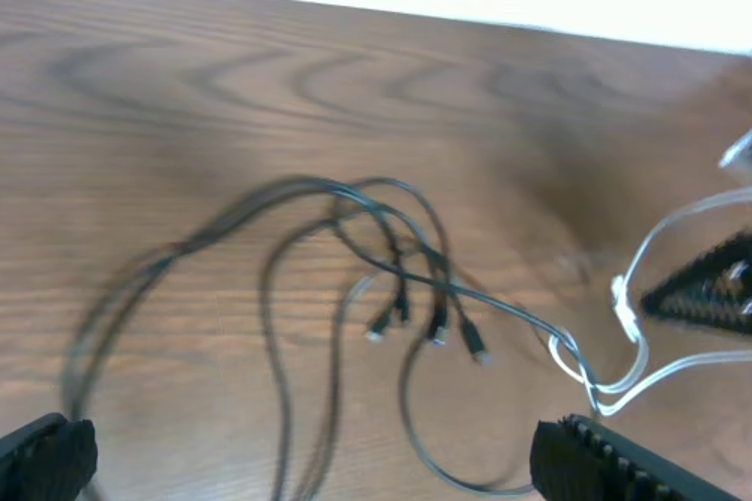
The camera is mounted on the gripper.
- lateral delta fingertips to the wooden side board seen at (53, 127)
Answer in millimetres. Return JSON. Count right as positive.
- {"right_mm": -206}
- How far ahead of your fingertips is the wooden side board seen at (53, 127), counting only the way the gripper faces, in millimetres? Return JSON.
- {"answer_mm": 320}
